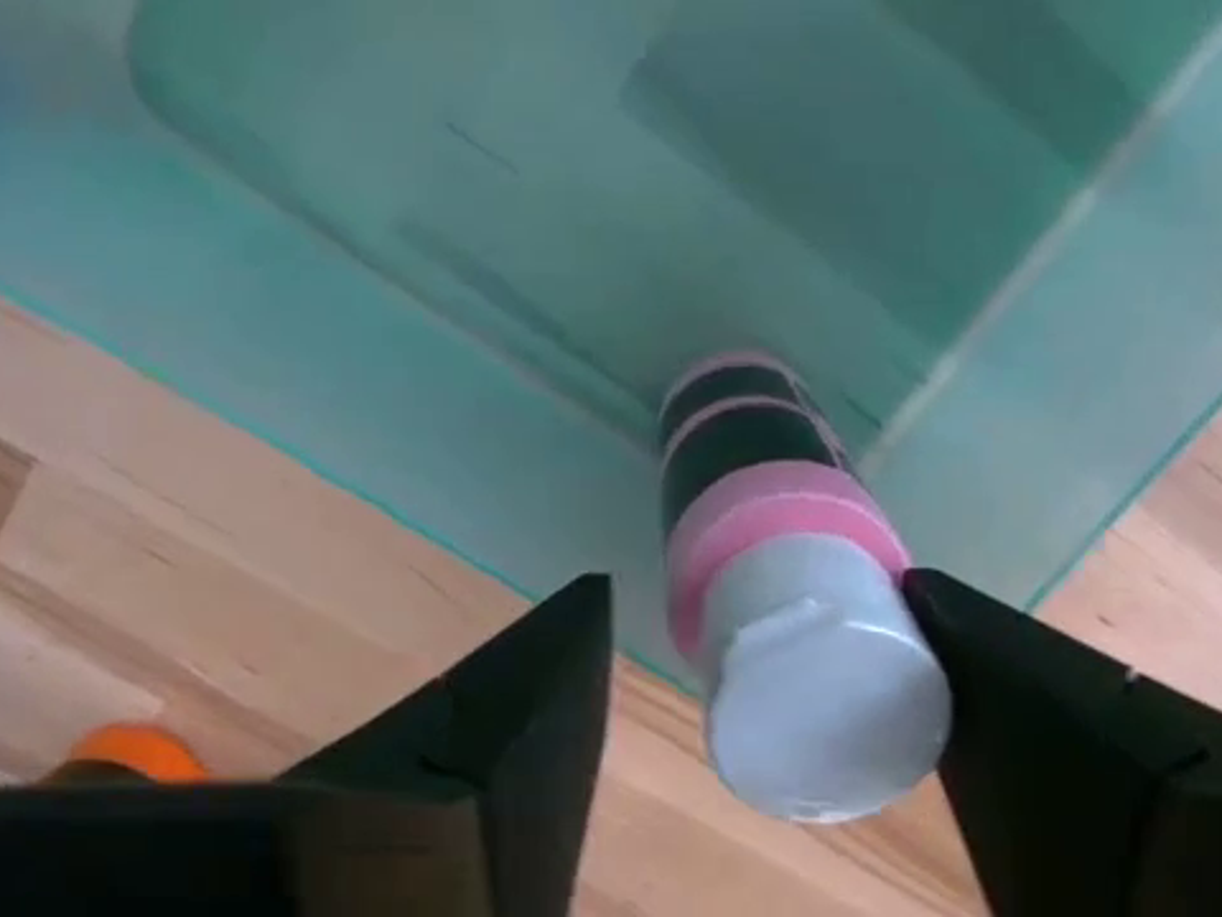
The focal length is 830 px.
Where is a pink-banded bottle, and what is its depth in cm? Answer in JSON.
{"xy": [782, 612], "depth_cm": 8.2}
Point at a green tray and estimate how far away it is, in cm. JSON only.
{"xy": [372, 230], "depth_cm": 16.4}
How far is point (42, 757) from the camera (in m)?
0.206
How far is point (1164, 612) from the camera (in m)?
0.200
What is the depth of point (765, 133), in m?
0.160
